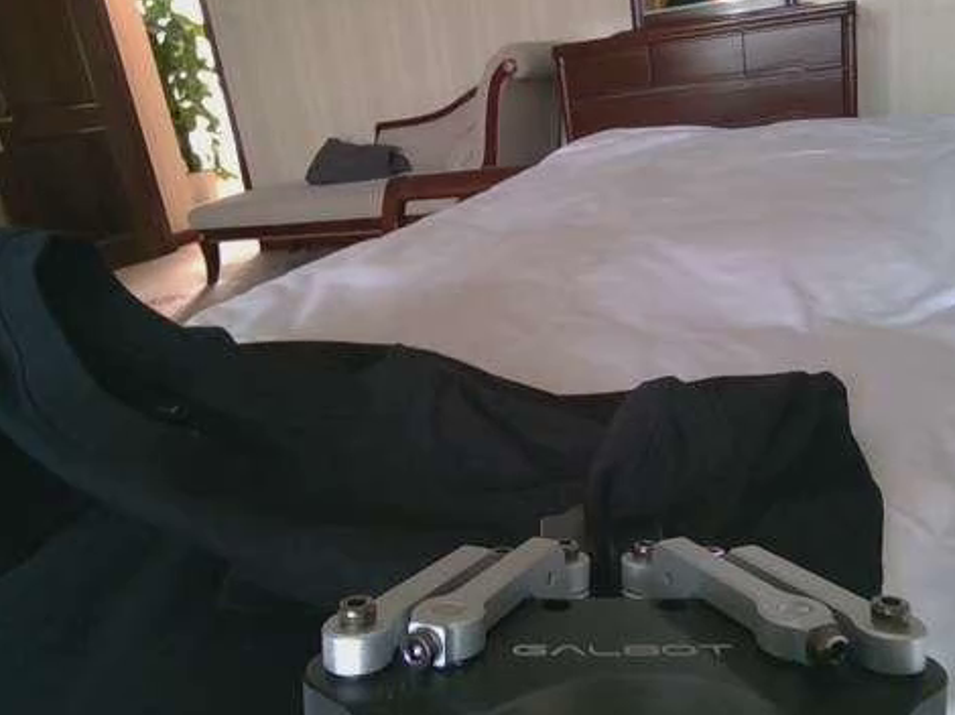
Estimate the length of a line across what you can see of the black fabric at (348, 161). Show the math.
Physical size ≈ 45.5 cm
Edges: (313, 161), (407, 161)
Size in the image = 407 - 313 = 94 px
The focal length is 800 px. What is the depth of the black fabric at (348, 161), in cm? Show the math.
Distance from the camera = focal length × physical size / size in the image = 800 × 45.5 / 94 = 387.2 cm
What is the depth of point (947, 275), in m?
0.585
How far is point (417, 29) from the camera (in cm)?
386.7
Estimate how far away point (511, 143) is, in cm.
325.6
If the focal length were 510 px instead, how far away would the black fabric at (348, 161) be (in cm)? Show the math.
Distance from the camera = focal length × physical size / size in the image = 510 × 45.5 / 94 = 246.9 cm
